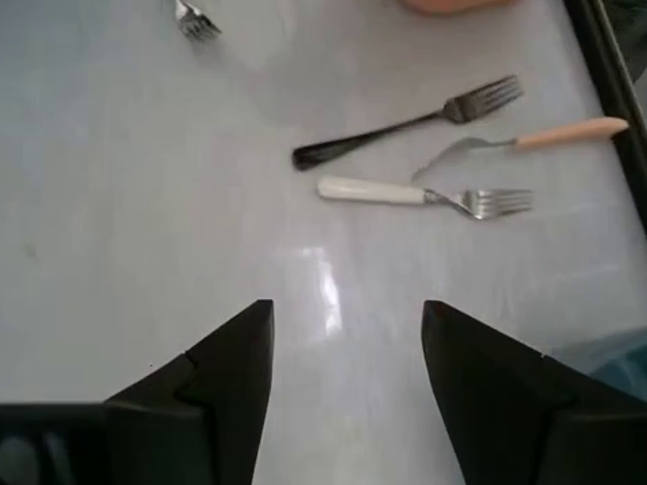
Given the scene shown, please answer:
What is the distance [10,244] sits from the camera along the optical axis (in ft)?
0.95

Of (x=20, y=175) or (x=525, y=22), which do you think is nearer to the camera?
(x=20, y=175)

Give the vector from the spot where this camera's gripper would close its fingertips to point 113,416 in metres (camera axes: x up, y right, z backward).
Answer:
(0.005, -0.024, 0.075)

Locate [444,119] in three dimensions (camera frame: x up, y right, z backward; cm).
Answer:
(10.4, 10.1, -37.1)

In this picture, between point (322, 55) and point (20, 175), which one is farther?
point (322, 55)

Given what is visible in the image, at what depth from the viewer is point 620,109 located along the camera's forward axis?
1.289 ft

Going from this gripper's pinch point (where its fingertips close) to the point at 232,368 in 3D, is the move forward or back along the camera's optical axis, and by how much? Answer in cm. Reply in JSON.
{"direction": "back", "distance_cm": 4.0}

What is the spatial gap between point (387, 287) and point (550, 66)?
270 mm

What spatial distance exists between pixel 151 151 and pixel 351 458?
25.7 centimetres

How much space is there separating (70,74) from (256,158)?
0.16 m

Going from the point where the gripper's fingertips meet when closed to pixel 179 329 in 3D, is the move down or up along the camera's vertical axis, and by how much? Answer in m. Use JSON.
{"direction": "down", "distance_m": 0.039}

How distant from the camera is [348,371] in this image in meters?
0.30

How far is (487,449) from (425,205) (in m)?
0.28

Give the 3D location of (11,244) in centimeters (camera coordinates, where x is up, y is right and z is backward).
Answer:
(-0.1, -21.3, -28.9)

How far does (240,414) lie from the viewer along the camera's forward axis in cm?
7.4

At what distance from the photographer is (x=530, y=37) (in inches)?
16.35

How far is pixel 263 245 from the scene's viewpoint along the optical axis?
0.32 metres

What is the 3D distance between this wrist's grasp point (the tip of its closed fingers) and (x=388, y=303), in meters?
0.21

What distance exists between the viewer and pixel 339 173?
343 mm

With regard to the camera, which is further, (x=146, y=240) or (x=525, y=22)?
(x=525, y=22)

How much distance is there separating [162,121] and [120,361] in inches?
7.03

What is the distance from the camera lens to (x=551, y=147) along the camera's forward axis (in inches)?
14.89

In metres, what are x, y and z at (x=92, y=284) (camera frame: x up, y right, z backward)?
(-0.029, -0.157, -0.290)

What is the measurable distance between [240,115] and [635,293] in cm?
33.7

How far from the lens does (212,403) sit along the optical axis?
5.9cm
